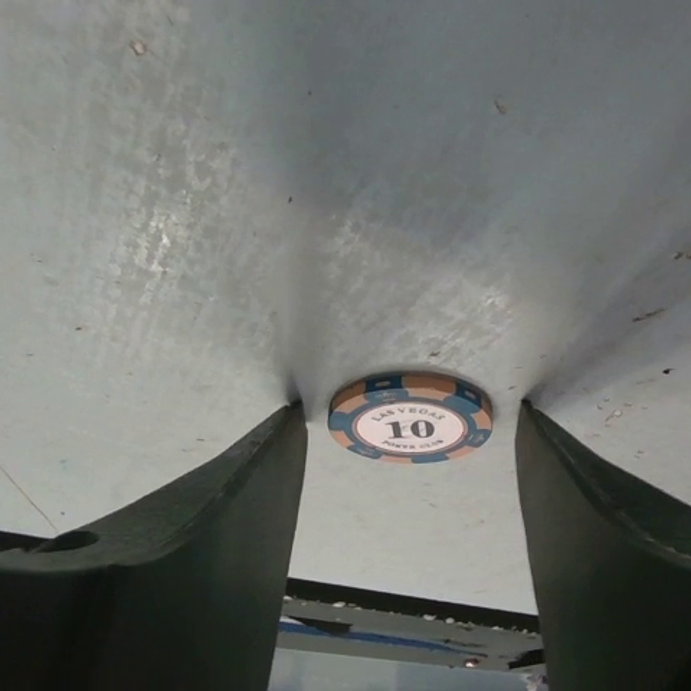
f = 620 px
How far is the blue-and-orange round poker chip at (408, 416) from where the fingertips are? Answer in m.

Close to 0.006 metres.

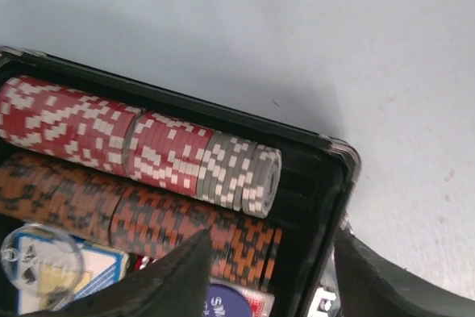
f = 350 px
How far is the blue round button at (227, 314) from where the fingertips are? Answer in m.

Close to 0.098 metres.

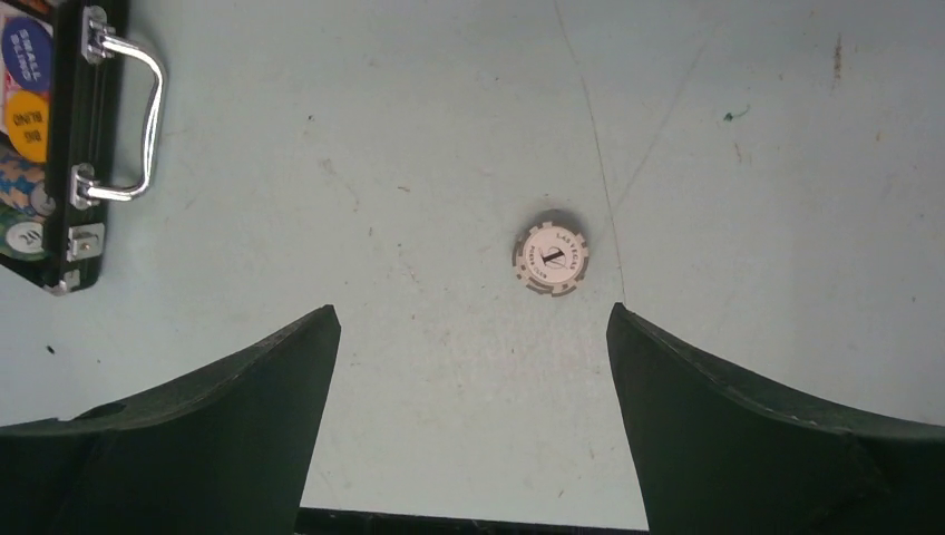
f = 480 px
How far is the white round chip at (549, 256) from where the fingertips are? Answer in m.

Close to 0.134 metres.

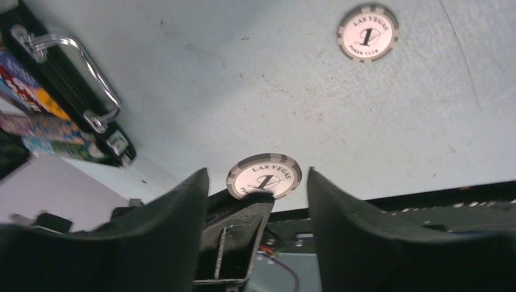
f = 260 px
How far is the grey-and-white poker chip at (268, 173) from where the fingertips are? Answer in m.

Close to 0.016 metres.

